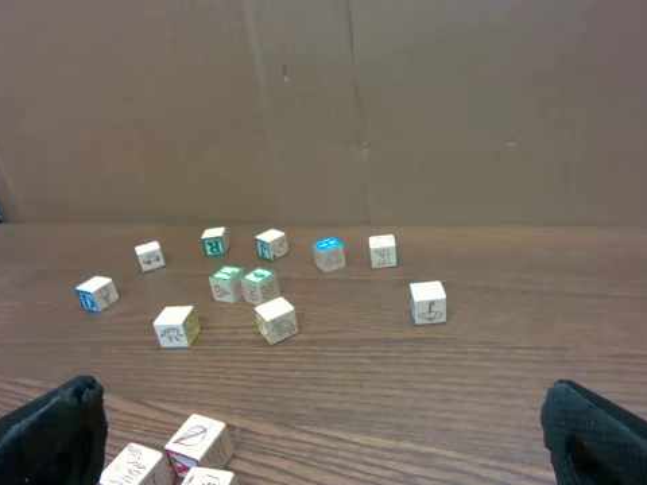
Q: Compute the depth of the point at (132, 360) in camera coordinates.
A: Around 43.6 cm.
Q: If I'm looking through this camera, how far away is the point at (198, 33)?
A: Around 62.6 cm.
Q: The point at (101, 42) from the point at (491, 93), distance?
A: Around 59.3 cm.
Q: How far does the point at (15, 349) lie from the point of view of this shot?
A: Around 48.1 cm.
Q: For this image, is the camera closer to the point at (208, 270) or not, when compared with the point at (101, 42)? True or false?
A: True.
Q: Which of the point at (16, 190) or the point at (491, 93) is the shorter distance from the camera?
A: The point at (491, 93).
